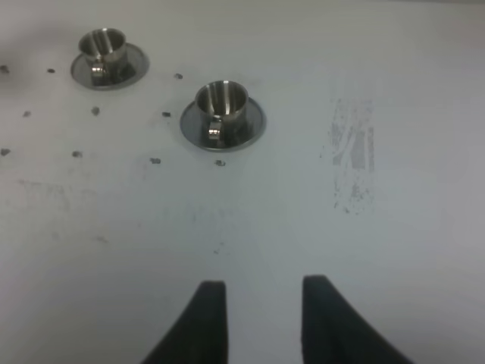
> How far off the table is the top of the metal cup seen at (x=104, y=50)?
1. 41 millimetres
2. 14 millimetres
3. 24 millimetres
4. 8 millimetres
1. 41 millimetres
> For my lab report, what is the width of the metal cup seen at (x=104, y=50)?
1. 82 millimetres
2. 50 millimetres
2. 50 millimetres
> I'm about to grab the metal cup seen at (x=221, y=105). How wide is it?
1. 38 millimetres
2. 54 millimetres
2. 54 millimetres
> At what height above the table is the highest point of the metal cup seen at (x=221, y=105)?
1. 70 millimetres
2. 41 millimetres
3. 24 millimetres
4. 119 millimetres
2. 41 millimetres
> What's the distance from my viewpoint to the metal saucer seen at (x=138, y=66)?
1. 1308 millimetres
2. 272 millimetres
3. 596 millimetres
3. 596 millimetres
